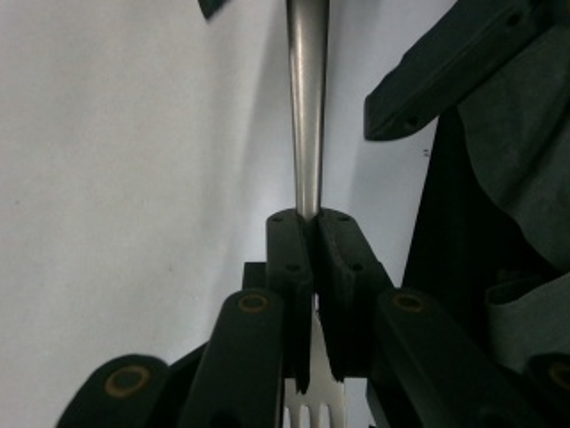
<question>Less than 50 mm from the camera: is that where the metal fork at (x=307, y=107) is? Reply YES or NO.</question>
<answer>NO</answer>
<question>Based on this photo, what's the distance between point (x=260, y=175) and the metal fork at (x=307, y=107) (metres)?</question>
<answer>0.059 m</answer>
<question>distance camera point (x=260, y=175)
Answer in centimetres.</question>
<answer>14.4 cm</answer>
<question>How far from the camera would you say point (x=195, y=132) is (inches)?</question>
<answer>5.5 in</answer>
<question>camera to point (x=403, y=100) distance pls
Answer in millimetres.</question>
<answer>96 mm</answer>
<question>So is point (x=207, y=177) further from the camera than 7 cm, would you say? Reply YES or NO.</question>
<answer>YES</answer>
